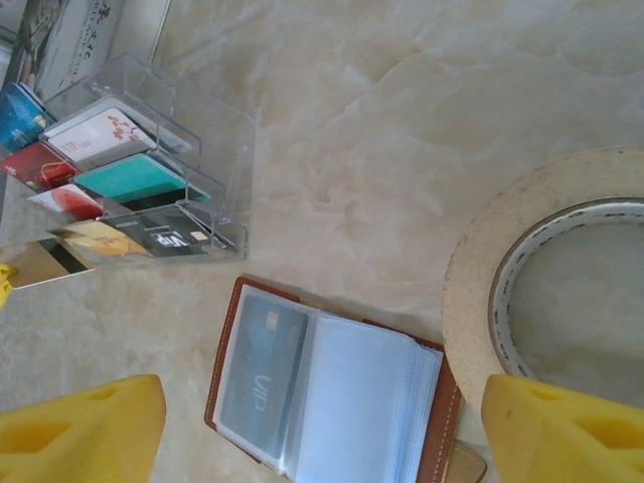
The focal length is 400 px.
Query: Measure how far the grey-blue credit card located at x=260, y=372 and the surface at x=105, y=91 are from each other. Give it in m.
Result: 0.189 m.
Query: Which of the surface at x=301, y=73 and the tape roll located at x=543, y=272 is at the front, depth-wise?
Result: The tape roll located at x=543, y=272.
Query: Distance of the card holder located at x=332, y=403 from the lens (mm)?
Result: 208 mm.
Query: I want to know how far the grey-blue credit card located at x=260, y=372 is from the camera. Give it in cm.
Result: 24.0 cm.
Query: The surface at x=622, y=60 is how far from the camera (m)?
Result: 0.165 m.
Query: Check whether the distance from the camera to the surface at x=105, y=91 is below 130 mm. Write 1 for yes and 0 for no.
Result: 0
